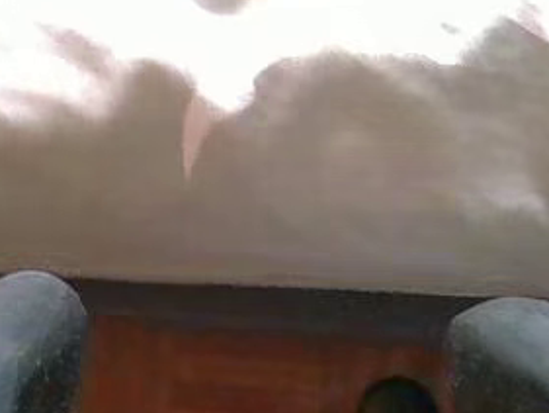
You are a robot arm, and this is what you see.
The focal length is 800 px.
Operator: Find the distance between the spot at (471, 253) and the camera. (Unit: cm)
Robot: 32.2 cm
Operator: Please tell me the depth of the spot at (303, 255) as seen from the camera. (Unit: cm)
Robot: 32.1 cm
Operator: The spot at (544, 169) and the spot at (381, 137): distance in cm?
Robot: 6.0 cm
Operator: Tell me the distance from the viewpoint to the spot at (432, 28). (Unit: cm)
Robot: 25.6 cm
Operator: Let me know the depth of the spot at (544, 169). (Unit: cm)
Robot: 28.8 cm
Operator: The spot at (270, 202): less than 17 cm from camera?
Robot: No
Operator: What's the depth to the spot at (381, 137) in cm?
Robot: 27.6 cm
